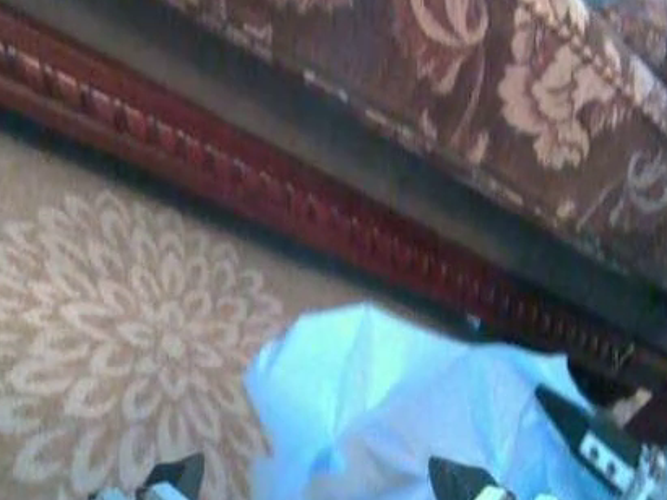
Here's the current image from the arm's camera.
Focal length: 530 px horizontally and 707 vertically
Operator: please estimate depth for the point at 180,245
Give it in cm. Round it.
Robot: 76
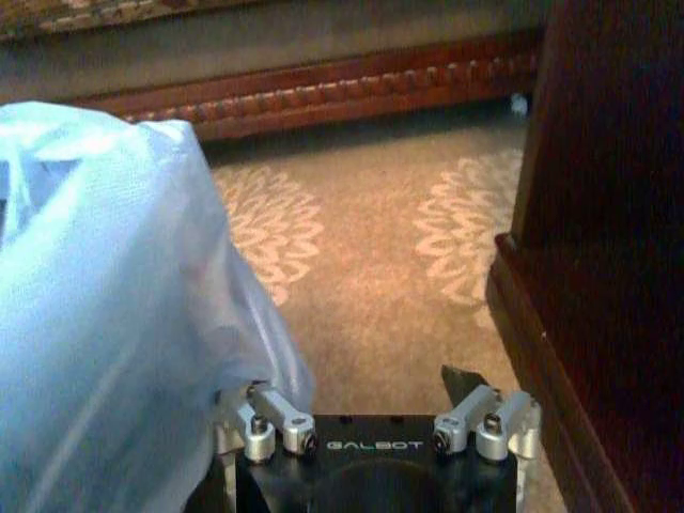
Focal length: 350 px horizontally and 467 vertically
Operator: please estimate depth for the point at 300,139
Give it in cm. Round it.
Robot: 82
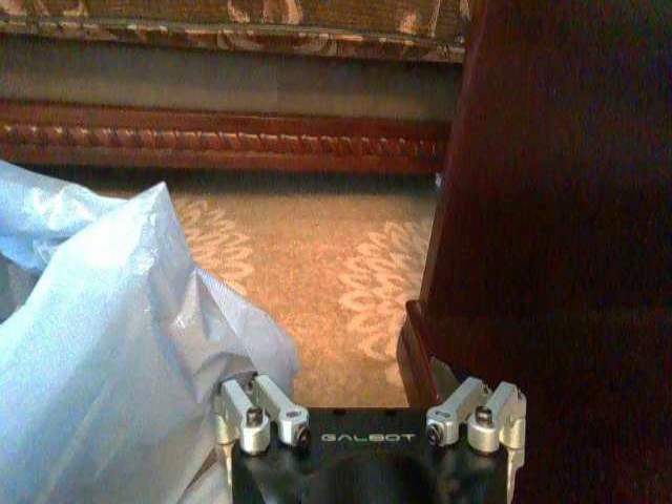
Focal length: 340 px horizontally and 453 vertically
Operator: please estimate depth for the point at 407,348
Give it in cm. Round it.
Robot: 46
